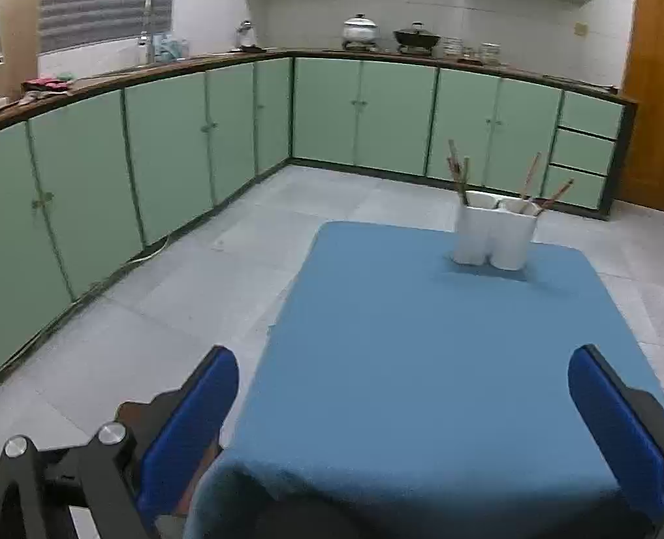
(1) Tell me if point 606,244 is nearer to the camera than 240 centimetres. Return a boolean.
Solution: True
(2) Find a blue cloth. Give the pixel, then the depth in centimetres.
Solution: 435,367, 52.0 centimetres
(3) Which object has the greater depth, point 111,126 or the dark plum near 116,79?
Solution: Not in this picture.
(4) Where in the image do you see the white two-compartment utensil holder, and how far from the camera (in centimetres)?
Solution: 493,233, 68.0 centimetres
